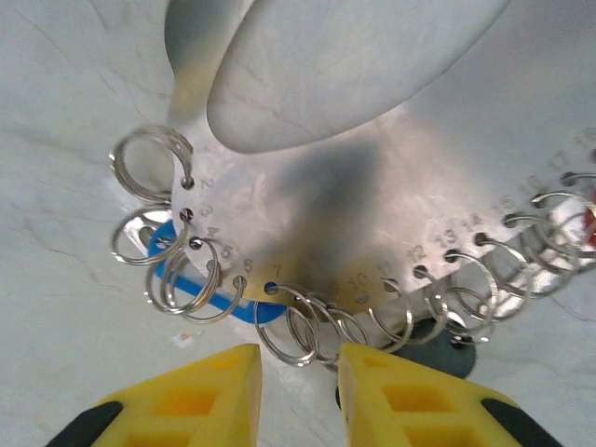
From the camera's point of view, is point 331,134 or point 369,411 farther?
point 331,134

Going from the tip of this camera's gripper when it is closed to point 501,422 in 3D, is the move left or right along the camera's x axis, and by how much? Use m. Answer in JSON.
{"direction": "right", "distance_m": 0.031}

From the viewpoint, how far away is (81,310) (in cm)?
13.1

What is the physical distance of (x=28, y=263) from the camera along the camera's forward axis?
0.13 metres

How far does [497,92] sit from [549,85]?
0.01 metres

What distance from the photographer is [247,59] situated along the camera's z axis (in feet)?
0.36

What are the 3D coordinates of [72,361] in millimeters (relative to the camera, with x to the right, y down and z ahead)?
(-82, 51, 135)

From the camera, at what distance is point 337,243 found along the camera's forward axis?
11.2cm

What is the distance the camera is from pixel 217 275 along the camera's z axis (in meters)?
0.11

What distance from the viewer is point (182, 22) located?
11.1 cm

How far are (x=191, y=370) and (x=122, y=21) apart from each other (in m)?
0.11

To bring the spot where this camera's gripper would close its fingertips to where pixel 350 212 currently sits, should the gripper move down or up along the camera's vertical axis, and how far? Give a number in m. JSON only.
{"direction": "up", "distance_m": 0.039}

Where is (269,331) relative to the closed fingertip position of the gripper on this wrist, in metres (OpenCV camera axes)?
(-0.010, 0.001, 0.031)

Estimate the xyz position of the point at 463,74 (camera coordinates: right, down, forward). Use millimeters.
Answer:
(48, -43, 104)

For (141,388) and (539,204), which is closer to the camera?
(141,388)

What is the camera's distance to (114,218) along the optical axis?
12.4 centimetres

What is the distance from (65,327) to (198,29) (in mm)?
114

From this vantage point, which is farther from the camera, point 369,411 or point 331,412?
point 331,412

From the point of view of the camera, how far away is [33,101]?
121 millimetres

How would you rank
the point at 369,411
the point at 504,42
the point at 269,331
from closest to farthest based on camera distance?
the point at 369,411
the point at 504,42
the point at 269,331

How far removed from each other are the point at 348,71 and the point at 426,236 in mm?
54

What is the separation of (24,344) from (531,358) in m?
0.18

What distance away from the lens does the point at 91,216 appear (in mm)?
125

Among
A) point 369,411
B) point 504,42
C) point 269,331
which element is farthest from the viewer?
point 269,331

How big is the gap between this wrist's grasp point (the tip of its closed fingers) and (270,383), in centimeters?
4.0

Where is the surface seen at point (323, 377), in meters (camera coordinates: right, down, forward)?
(0.010, 0.052, 0.124)
